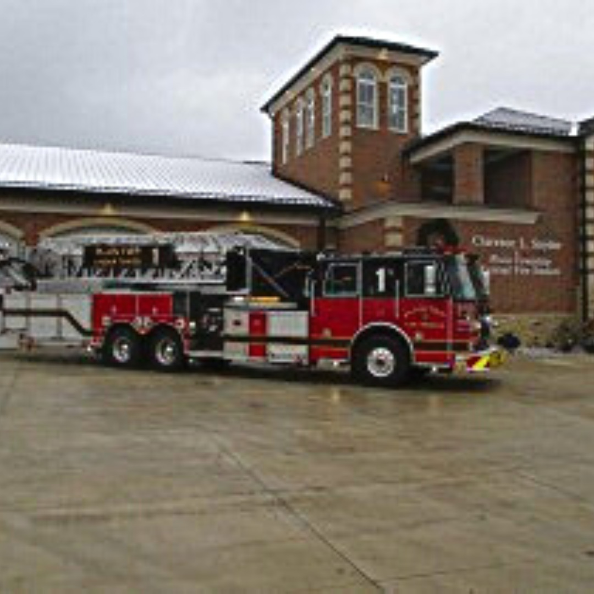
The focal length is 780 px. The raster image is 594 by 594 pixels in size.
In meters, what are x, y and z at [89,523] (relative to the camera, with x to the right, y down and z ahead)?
(-1.47, 1.61, 5.53)

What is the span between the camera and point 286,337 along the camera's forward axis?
599 inches

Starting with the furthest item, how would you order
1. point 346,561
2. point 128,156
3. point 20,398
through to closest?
1. point 128,156
2. point 20,398
3. point 346,561

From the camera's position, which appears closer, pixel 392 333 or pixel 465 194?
pixel 392 333

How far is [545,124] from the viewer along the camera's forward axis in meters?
27.4

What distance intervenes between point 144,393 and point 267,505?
694cm

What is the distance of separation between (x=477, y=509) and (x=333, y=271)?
354 inches

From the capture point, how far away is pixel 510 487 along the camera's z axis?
6.91 metres

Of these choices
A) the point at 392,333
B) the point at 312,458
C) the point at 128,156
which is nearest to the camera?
the point at 312,458

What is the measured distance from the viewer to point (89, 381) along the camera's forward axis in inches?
556

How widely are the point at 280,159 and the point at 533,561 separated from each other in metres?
28.6

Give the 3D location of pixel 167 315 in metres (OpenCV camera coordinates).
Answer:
(-2.72, 0.40, 16.41)

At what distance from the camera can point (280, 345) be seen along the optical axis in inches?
601

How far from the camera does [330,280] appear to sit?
48.9 feet

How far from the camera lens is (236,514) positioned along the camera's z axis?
5883 mm

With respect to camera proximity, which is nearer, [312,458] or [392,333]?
[312,458]

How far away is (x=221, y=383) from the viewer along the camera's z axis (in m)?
14.6

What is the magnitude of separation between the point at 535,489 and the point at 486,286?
8.47 m

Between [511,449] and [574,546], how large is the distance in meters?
3.44

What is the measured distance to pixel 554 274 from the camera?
2436cm

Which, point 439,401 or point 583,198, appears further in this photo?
point 583,198

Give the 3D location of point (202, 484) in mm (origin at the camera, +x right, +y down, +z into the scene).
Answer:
(-822, 1626, 6758)

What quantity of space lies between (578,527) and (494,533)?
2.33 ft
